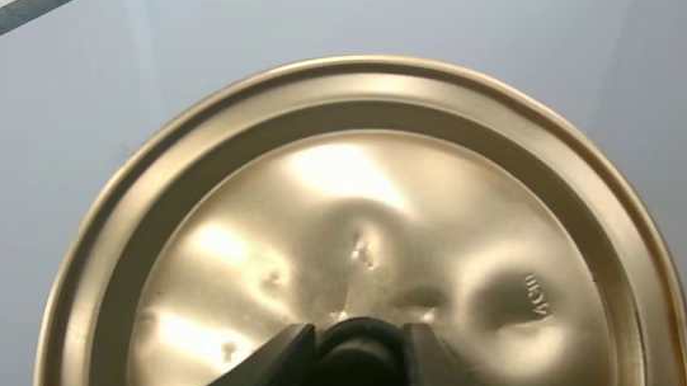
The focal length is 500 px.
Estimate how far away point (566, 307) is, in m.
0.14
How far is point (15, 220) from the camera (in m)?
0.41
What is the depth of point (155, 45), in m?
0.43
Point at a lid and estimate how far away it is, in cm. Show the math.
Location: (396, 189)
Edges: (79, 239), (685, 307)
Apparent size = √((685 − 79)² + (307 − 239)²) = 610 px
Actual size ≈ 17.2 cm
Distance = focal length × actual size ÷ apparent size = 500 × 17.2 ÷ 610 = 14.1 cm
